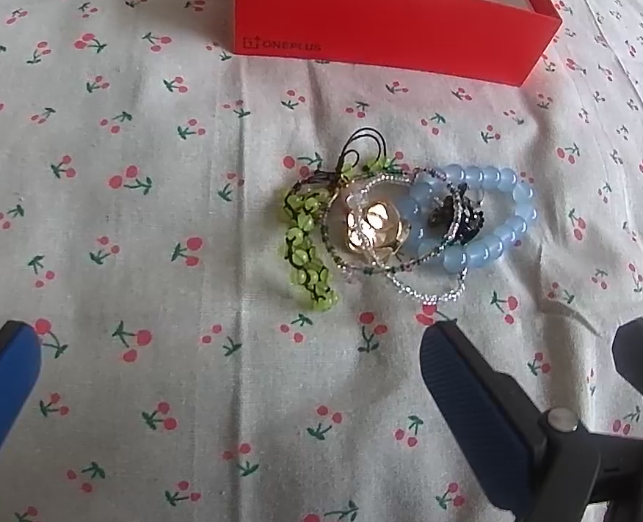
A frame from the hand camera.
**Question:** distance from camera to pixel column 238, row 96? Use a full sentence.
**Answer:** Measured from the camera, pixel column 238, row 96 is 201 mm away.

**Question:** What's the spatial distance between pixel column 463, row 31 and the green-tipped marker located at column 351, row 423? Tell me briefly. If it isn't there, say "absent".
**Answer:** absent

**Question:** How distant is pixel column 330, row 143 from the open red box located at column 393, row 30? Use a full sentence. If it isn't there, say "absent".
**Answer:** Measured in 3D, the distance from the open red box located at column 393, row 30 to pixel column 330, row 143 is 68 mm.

